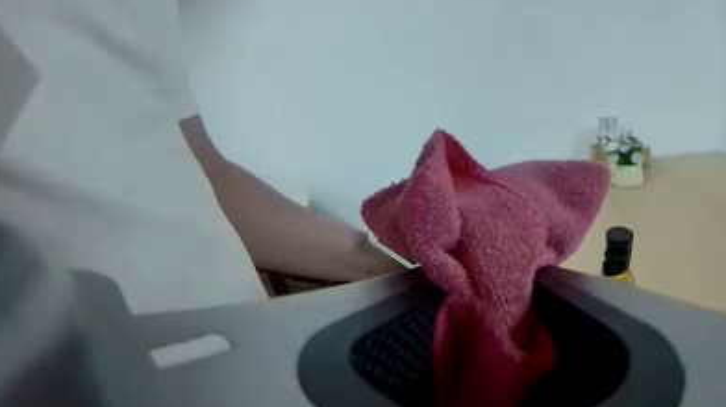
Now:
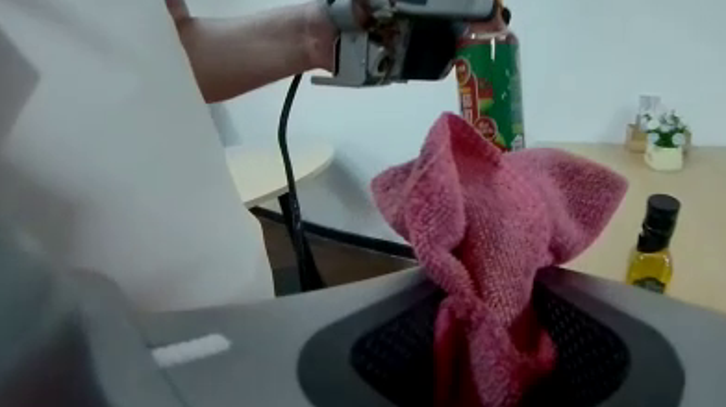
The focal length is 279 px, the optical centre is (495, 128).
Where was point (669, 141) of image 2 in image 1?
[629, 160]
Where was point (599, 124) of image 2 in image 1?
[563, 146]
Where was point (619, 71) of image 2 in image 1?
[576, 96]
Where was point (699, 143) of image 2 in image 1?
[658, 155]
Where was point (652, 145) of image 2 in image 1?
[614, 164]
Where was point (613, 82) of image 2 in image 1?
[572, 106]
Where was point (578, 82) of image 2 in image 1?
[539, 110]
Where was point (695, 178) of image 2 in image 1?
[656, 190]
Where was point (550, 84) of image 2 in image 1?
[513, 113]
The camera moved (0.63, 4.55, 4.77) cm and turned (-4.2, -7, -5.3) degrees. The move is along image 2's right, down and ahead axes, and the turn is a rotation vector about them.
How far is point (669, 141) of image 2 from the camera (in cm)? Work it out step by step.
Match in image 1: (629, 160)
Lens distortion: too large to triangulate
Depth ~ 77.0 cm
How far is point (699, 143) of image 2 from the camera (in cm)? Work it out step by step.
Match in image 1: (658, 155)
Lens distortion: too large to triangulate
Depth ~ 101.2 cm
